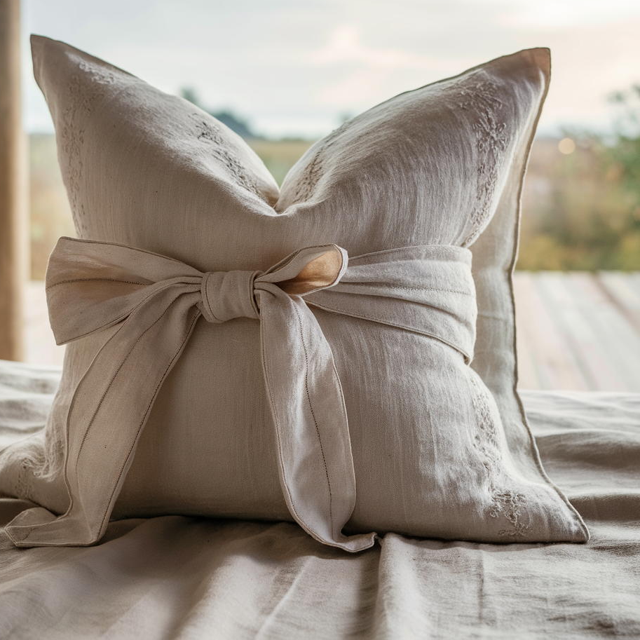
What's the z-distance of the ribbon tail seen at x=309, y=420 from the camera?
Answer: approximately 32.0 inches
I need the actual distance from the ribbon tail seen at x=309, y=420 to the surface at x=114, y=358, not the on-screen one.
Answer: approximately 6.3 inches
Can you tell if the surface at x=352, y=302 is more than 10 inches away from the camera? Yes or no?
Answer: yes
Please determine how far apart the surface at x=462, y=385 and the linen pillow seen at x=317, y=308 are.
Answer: approximately 5.3 inches
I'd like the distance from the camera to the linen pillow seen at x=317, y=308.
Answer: approximately 33.3 inches
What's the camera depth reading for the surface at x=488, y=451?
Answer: approximately 33.9 inches
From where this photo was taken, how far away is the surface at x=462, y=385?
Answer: approximately 34.1 inches
